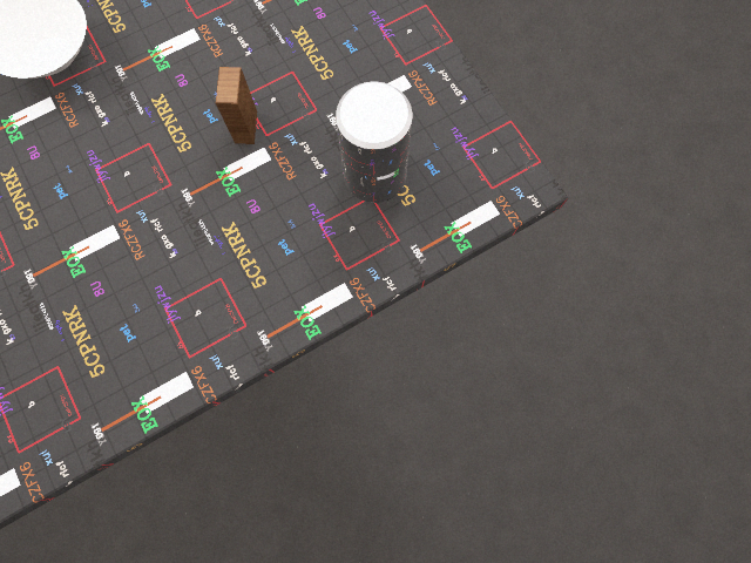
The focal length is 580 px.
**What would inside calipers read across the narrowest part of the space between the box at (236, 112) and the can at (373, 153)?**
roughly 10.2 centimeters

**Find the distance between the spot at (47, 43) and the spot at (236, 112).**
roughly 27.6 centimeters

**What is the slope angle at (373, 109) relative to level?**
roughly 0 deg

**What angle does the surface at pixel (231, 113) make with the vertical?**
roughly 0 deg

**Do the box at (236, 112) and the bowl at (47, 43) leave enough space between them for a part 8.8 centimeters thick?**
yes

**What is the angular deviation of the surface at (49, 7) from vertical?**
roughly 39 deg

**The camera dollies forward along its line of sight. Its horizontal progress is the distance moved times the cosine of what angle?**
roughly 74 deg

